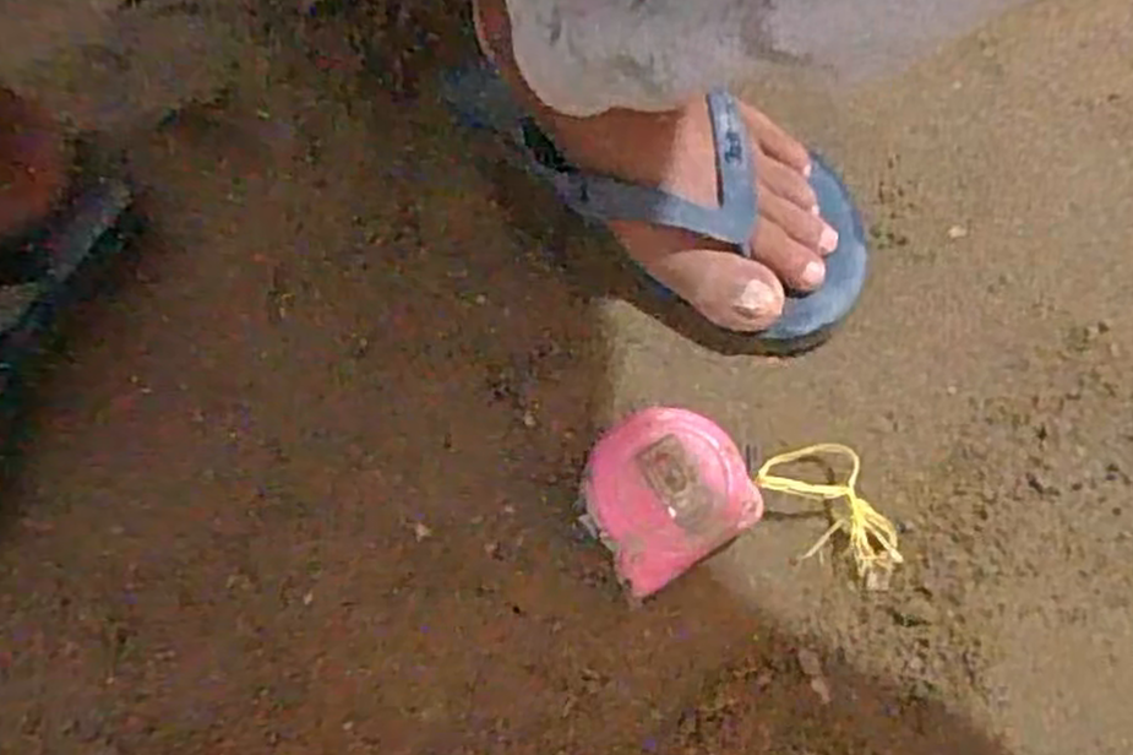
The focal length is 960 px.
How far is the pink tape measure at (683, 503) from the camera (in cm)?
39.8
